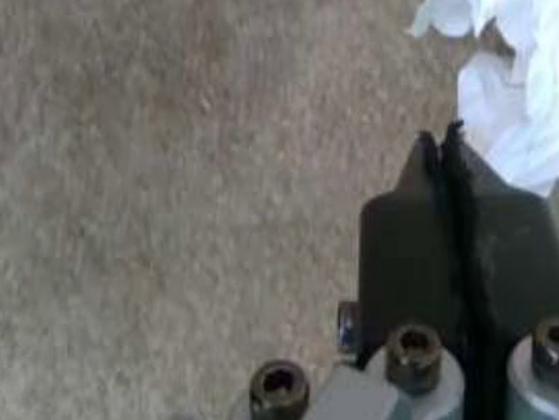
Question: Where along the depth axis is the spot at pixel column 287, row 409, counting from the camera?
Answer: Approximately 88 mm

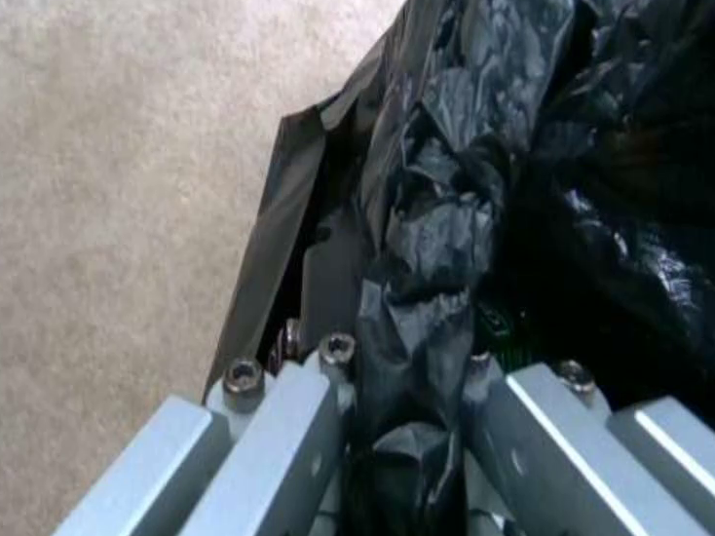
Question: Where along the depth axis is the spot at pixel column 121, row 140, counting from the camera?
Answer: Approximately 480 mm

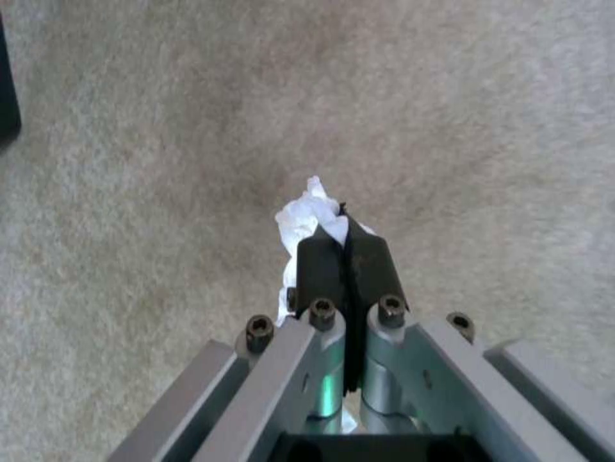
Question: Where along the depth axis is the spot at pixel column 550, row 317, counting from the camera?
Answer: Approximately 203 mm

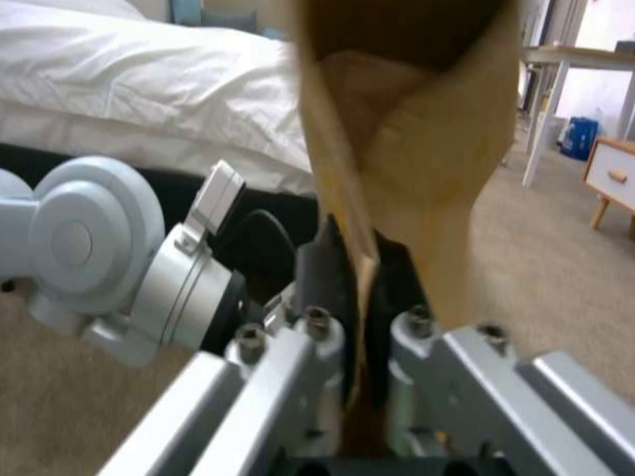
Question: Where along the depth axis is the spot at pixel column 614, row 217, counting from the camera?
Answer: Approximately 2102 mm

